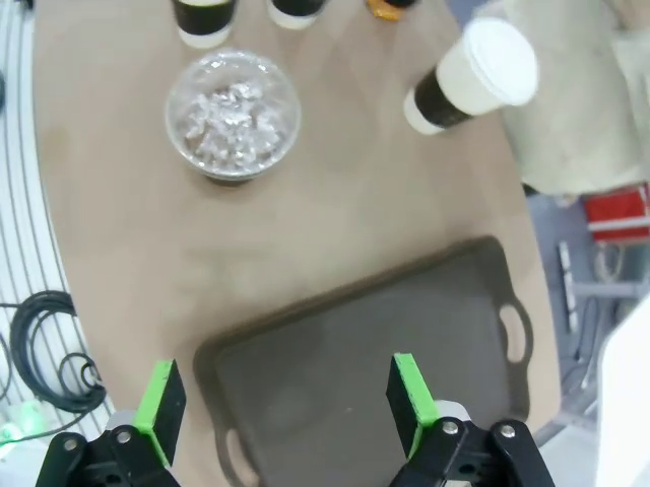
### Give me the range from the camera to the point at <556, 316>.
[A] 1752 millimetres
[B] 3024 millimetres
[A]

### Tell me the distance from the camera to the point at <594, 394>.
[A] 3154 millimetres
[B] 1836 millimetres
[B]

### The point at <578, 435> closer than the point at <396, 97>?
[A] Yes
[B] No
[B]

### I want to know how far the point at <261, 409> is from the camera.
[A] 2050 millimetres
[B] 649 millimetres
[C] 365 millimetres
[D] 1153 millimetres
[C]

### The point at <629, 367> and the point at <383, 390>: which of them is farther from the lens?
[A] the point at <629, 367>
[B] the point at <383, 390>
[A]

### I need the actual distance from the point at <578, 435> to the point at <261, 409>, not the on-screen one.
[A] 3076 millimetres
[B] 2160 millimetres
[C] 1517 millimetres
[B]

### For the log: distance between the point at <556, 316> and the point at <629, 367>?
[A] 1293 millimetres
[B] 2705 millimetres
[A]

